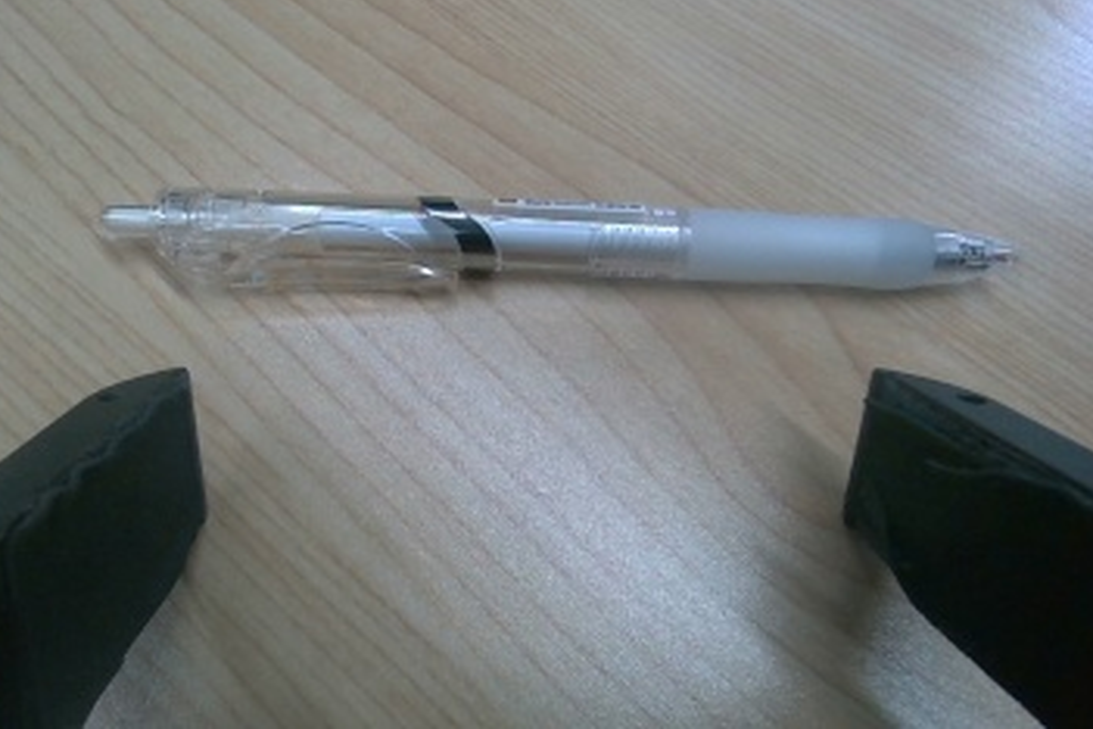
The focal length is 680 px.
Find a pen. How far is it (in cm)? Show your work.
Position in the image: (552, 244)
Edge pixels: (107, 237), (1009, 255)
Span in the image = √((1009 − 107)² + (255 − 237)²) = 902 px
Physical span ≈ 14.9 cm
Distance from the camera = focal length × physical span ÷ span in the image = 680 × 14.9 ÷ 902 = 11.2 cm
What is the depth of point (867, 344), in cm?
10.9
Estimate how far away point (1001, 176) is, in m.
0.125
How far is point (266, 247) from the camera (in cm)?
11.0
